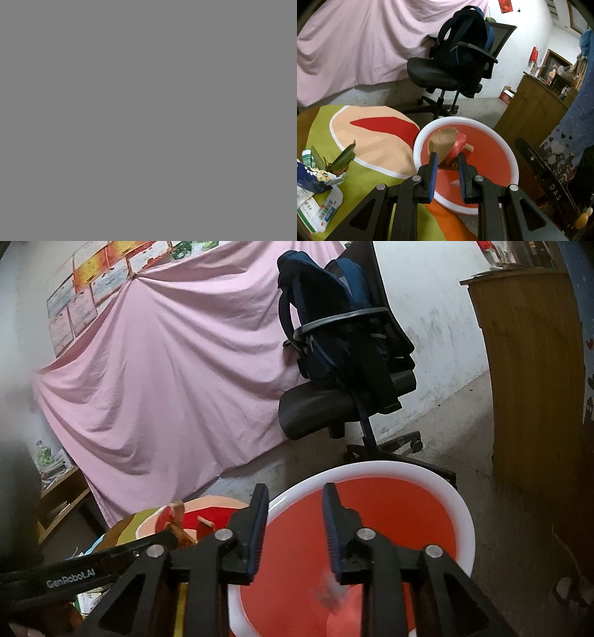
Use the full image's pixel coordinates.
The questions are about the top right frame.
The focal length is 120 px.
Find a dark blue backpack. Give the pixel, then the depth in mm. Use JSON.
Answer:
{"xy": [464, 36], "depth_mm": 479}

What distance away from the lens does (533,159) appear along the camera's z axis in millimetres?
109

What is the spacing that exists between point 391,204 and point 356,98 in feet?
3.523

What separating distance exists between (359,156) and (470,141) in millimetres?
321

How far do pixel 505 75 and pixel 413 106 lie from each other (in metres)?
1.657

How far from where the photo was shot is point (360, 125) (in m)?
0.176

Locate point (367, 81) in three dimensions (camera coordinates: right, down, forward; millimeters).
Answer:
(-619, -322, 748)

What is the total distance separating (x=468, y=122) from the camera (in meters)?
0.361

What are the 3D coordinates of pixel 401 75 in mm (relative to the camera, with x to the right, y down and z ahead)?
(-370, -388, 899)

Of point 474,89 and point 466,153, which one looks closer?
point 466,153

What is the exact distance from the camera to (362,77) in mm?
700

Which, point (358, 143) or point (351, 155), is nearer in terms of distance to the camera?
point (351, 155)

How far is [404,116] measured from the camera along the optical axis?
285mm

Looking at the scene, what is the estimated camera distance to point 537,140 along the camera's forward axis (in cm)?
60.5

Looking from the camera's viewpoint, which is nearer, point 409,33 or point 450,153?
point 450,153

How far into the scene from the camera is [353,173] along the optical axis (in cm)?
11.2

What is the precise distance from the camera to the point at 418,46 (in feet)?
2.593

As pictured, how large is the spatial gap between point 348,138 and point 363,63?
81.2cm
